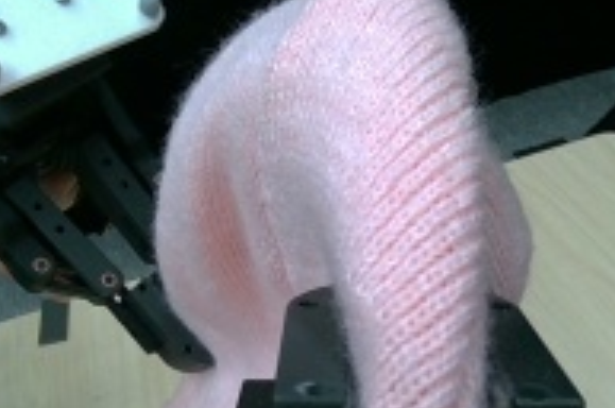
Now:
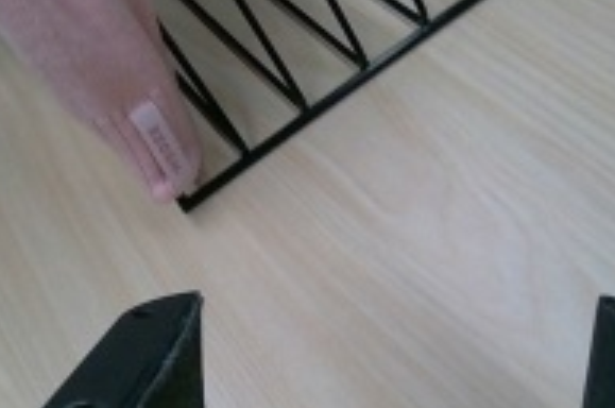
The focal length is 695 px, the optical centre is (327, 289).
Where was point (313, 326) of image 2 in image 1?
out of view
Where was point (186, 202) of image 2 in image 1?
out of view
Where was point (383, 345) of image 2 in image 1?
out of view
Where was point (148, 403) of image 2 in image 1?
on the gripper
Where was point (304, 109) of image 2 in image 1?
out of view
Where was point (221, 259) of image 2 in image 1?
out of view
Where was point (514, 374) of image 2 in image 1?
out of view
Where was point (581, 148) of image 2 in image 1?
out of view
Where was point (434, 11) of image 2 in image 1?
out of view
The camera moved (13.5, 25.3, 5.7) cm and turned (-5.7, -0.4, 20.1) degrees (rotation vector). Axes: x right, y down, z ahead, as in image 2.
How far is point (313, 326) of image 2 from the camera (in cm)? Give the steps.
Match in image 1: out of view, so can't triangulate
Estimated depth: about 23.8 cm
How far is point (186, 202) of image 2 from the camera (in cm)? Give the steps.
Match in image 1: out of view, so can't triangulate
Estimated depth: about 28.4 cm
